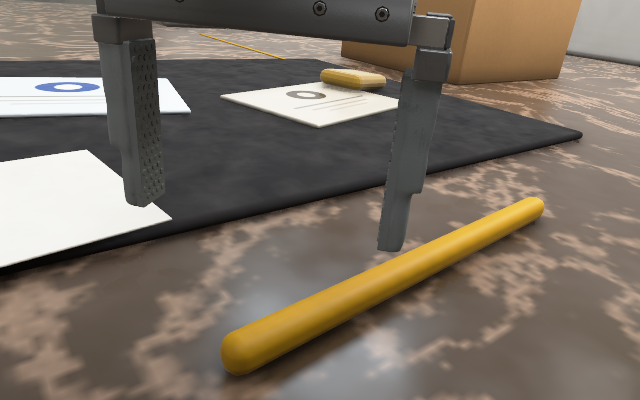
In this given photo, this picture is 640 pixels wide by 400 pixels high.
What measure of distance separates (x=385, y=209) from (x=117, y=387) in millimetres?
152

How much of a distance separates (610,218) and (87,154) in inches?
20.51

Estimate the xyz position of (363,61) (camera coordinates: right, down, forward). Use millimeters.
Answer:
(131, -417, 1349)

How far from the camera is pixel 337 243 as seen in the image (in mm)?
354

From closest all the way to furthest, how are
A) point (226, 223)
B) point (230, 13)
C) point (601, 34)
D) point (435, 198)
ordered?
1. point (230, 13)
2. point (226, 223)
3. point (435, 198)
4. point (601, 34)

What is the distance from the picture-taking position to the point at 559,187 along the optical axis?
1.692 ft

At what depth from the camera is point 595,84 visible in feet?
4.50

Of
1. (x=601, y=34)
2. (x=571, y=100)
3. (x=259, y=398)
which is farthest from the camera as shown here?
(x=601, y=34)

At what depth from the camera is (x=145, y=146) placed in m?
0.20

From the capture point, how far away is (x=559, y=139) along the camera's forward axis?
679 mm

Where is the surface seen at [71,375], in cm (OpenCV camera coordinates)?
(-12.0, 8.5, 21.6)

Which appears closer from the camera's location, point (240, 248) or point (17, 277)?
point (17, 277)

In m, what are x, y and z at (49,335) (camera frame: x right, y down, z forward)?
(-0.144, 0.072, 0.239)

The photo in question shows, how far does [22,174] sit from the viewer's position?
1.256 feet

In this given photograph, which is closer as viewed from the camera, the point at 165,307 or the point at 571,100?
the point at 165,307

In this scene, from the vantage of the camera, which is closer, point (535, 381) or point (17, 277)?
point (535, 381)

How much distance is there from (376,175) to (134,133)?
0.30 meters

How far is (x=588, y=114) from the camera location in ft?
3.04

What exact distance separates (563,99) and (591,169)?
1.857 feet

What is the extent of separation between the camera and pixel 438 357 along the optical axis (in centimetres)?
25.0

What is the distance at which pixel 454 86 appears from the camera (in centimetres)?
109.9

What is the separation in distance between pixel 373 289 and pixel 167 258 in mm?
146

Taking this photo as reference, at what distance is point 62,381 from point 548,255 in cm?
34.8
